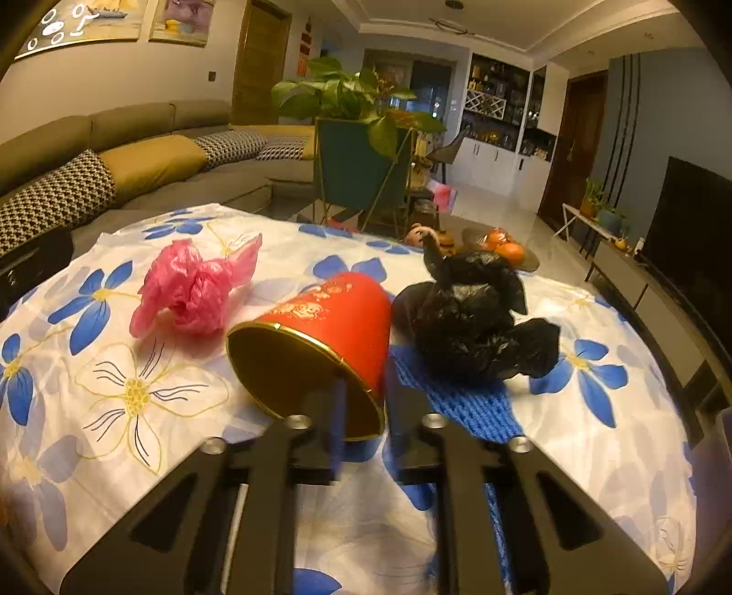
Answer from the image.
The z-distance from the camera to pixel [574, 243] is 2.42 metres.
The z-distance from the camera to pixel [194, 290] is 0.13 metres.
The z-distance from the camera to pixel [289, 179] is 1.35 metres.
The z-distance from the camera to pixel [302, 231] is 0.33 metres.
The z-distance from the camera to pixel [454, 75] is 3.35 metres.
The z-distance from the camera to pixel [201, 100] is 1.41 metres.
